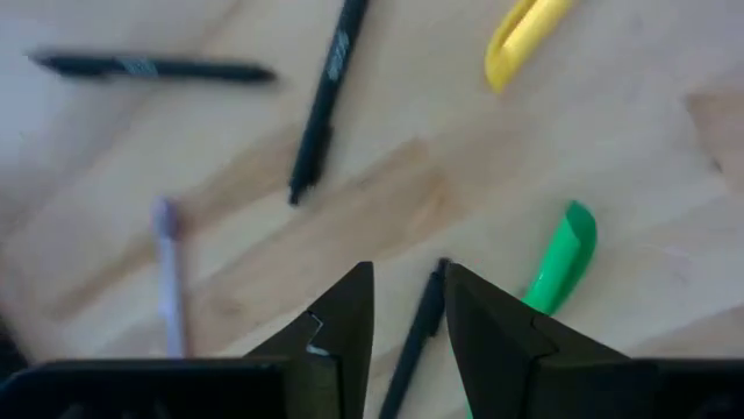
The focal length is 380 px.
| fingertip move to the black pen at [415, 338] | 12 mm right, 84 mm down, 79 mm forward |
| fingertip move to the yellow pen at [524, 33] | 56 mm right, 73 mm up, 86 mm forward |
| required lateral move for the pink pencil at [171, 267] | left |
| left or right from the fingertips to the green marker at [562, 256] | right |
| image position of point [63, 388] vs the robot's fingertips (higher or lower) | lower |
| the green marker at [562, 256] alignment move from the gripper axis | 80 mm right, 27 mm down |
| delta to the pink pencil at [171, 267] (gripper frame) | 143 mm left, 61 mm down, 119 mm forward |
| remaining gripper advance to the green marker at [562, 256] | 68 mm |
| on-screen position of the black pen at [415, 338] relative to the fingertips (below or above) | below |
